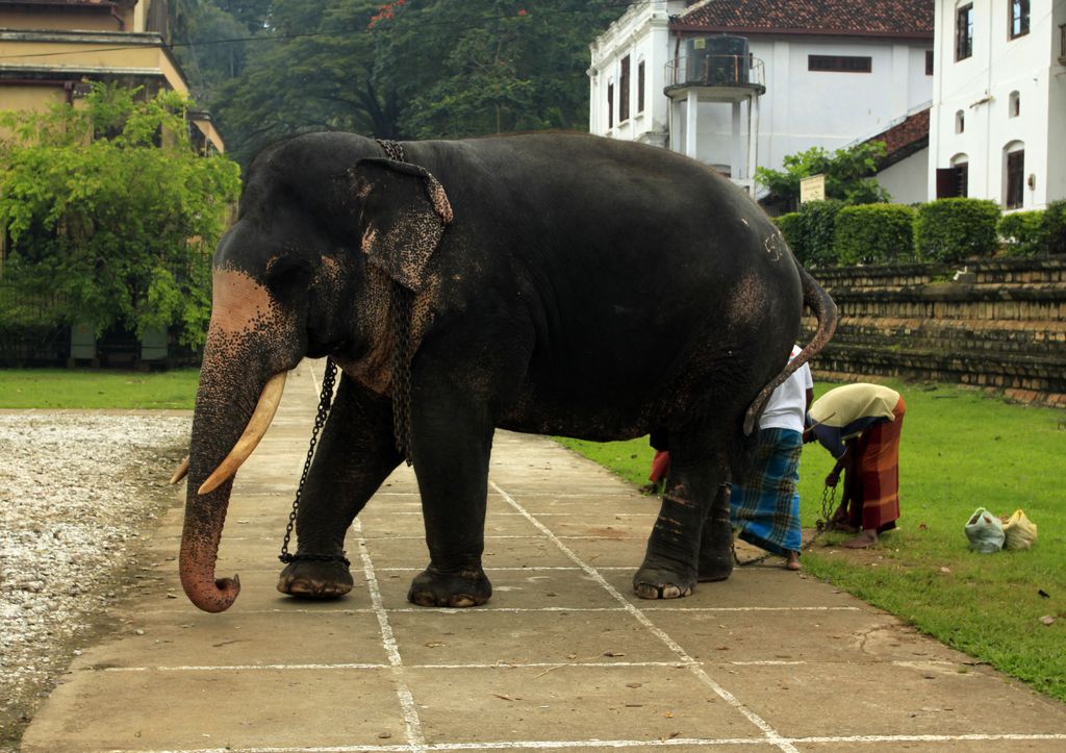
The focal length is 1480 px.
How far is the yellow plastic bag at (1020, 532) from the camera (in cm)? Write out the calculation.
Opposite edges: (1019, 508), (1019, 550)
Actual span ≈ 25.2 cm
Apparent span = 550 - 508 = 42 px
Depth = focal length × actual span / apparent span = 1480 × 25.2 / 42 = 888.0 cm
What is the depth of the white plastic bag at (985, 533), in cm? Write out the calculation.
Opposite edges: (984, 508), (984, 553)
Actual span ≈ 27.3 cm
Apparent span = 553 - 508 = 45 px
Depth = focal length × actual span / apparent span = 1480 × 27.3 / 45 = 897.9 cm
